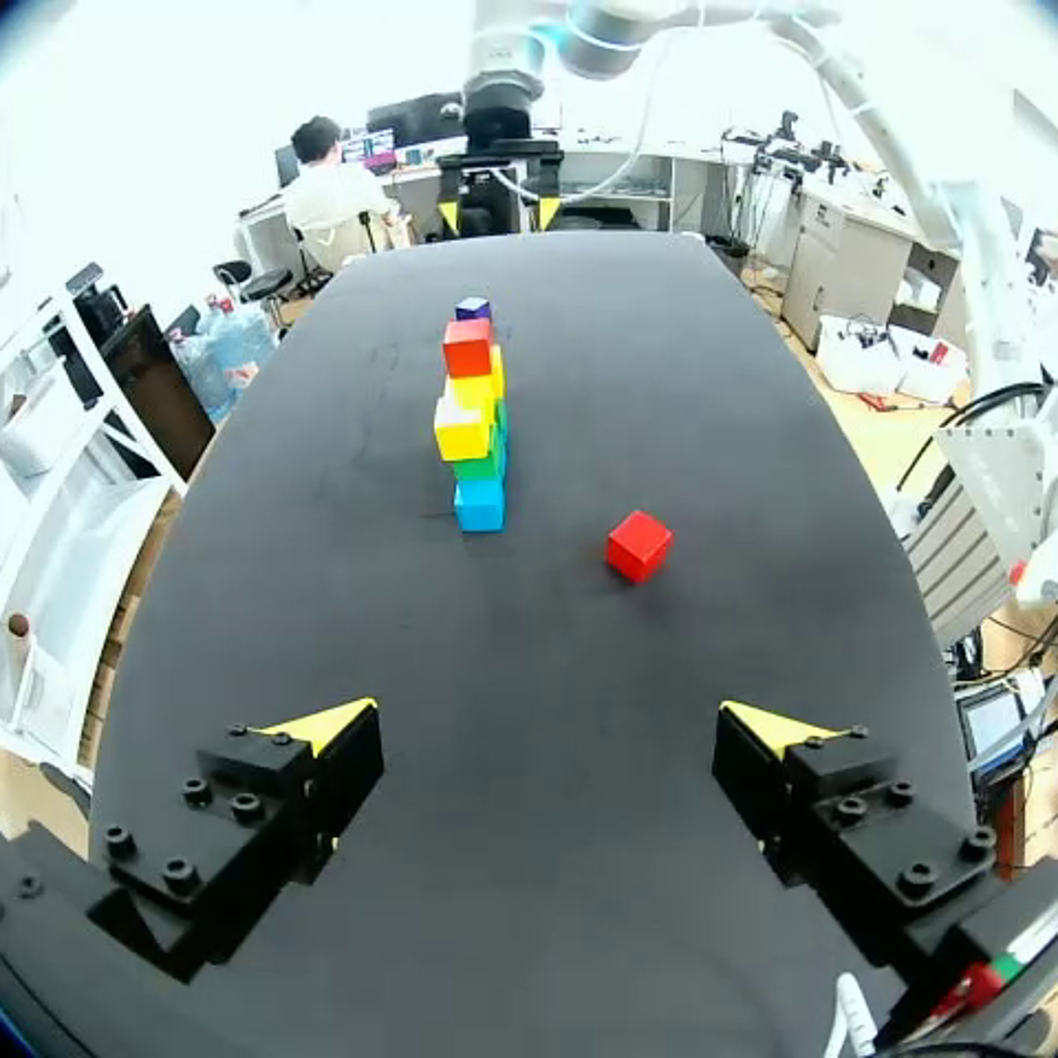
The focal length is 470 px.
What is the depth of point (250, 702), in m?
0.262
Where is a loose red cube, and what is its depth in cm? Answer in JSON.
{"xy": [640, 547], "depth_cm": 29.0}
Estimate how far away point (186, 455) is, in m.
1.491
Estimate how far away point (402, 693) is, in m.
0.268
